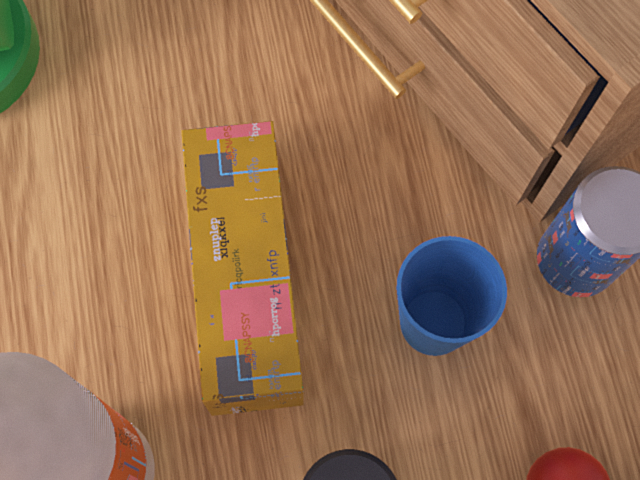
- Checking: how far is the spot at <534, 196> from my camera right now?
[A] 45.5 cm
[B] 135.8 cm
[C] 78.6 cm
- [C]
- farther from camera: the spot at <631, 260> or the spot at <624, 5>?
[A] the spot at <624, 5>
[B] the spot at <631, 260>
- [B]
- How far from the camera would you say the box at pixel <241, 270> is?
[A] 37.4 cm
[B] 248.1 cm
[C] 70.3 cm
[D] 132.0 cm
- [C]
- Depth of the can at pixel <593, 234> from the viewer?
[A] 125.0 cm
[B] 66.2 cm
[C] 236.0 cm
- [B]
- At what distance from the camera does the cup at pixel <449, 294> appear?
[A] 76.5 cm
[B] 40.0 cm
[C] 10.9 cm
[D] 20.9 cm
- [A]
